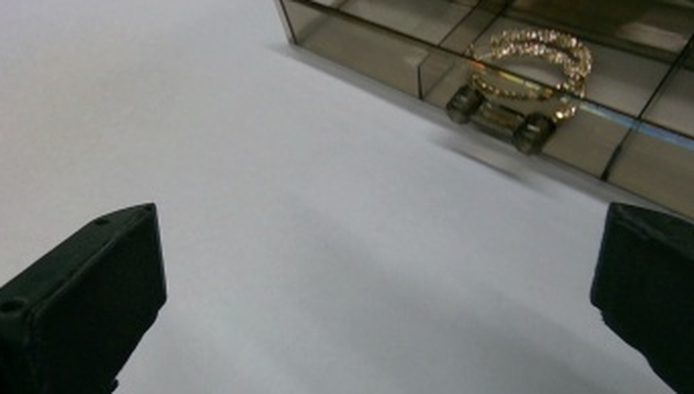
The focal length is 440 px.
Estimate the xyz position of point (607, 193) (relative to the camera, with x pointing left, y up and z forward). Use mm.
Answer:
(-84, 1, 145)

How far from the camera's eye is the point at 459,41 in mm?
190

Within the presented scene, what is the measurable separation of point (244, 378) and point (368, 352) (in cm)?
3.7

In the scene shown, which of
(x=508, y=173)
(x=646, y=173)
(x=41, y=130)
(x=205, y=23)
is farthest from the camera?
(x=205, y=23)

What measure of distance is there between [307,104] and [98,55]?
136mm

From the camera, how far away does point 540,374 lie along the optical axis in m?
0.118

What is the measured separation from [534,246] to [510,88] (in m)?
0.050

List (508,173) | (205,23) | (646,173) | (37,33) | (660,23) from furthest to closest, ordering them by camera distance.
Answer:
(37,33), (205,23), (660,23), (508,173), (646,173)

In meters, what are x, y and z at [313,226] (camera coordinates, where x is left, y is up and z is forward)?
(0.012, -0.010, 0.154)

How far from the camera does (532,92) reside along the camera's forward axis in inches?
5.35

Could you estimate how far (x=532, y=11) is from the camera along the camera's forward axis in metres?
0.197

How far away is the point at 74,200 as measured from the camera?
18.0 centimetres

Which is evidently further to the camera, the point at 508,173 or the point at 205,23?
the point at 205,23

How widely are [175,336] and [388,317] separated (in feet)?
0.222

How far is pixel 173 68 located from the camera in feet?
0.723

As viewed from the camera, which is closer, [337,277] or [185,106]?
[337,277]

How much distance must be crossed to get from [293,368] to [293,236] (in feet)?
0.144

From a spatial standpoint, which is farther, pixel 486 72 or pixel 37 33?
pixel 37 33

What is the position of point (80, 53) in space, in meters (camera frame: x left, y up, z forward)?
(0.152, 0.081, 0.243)

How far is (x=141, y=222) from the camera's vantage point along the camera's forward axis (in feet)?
0.254

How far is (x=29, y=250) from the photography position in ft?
0.551

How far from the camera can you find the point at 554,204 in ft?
0.476

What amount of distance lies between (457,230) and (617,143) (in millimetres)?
53
